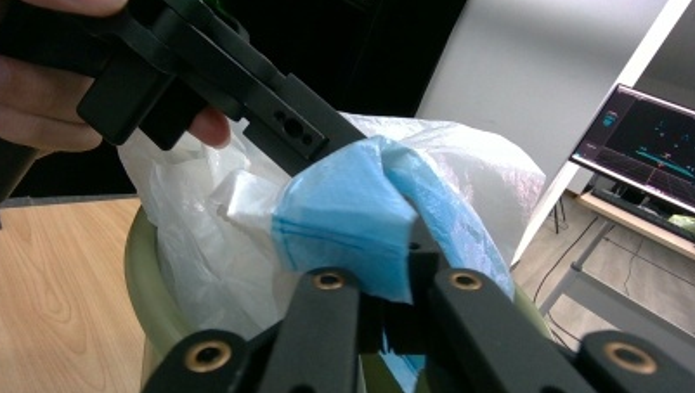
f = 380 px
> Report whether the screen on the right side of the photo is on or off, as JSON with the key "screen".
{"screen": "on"}
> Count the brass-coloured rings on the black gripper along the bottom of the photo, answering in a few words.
four brass-coloured rings
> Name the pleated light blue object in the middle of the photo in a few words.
a disposable face mask
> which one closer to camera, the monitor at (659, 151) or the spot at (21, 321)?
spot at (21, 321)
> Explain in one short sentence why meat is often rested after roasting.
Resting lets the juices settle back through the meat so it stays moist when cut.
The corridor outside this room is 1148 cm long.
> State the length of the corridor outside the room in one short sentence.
The corridor outside the room is 1148 cm long.
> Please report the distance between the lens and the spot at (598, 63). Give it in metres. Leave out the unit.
1.54
